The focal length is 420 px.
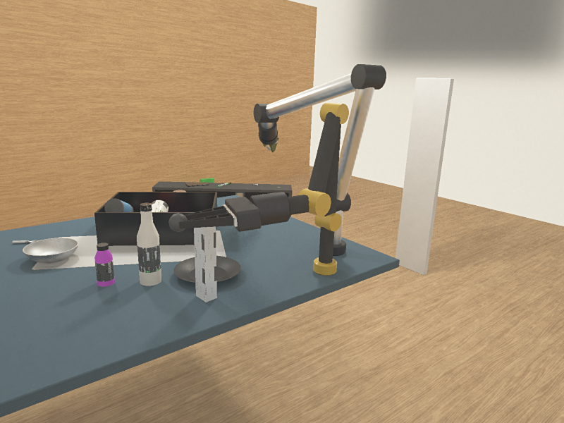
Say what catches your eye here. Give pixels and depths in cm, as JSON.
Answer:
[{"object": "box", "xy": [205, 263], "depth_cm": 107.1}, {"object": "ball", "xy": [175, 222], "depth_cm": 88.3}, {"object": "bottle", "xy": [118, 206], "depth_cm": 150.1}]

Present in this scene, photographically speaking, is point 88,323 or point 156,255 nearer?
point 88,323

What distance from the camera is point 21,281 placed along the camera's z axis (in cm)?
118.4

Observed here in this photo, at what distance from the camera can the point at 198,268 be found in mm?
1098

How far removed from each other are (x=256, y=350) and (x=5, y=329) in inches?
57.07

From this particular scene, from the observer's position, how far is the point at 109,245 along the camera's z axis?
146.0cm

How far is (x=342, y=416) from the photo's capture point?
5.908 ft

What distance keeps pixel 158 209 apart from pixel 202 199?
0.267 m

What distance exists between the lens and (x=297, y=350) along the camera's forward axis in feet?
7.350

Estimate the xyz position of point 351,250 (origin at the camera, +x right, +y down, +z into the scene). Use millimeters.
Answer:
(247, 139, 1487)

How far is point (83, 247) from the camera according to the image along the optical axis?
143.7 centimetres

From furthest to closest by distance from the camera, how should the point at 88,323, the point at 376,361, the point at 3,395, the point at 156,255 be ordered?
1. the point at 376,361
2. the point at 156,255
3. the point at 88,323
4. the point at 3,395

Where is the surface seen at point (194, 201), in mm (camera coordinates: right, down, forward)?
(-366, -40, 1746)

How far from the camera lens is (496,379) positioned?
6.766 feet

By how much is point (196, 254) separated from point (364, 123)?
2.057ft

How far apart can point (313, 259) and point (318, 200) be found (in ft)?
1.592

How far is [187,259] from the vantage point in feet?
4.307

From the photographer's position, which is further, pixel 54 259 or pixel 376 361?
pixel 376 361
